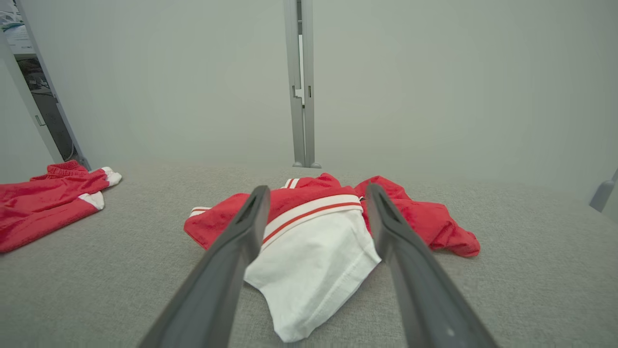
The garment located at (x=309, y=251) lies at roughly 0.221 m from the camera.
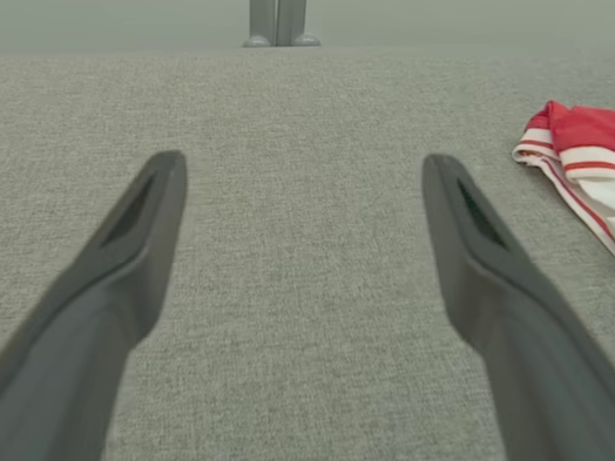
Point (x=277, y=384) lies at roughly 0.202 m from the camera.
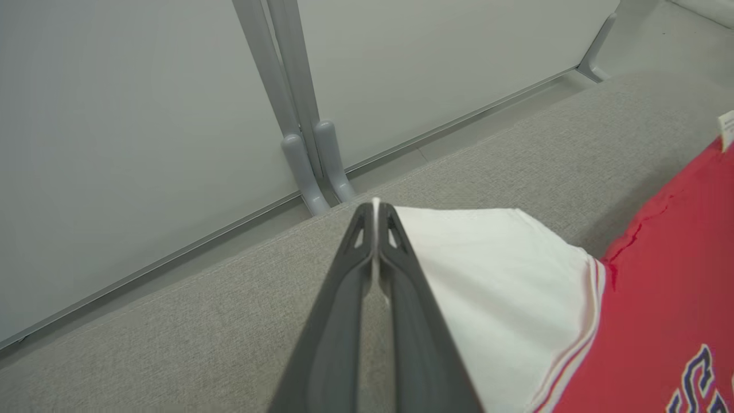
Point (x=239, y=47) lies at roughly 0.353 m from the camera.
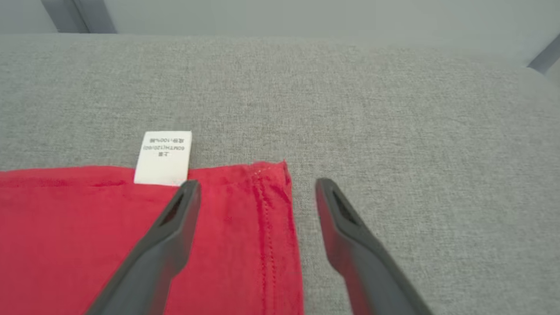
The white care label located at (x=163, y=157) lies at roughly 0.145 m from the camera.
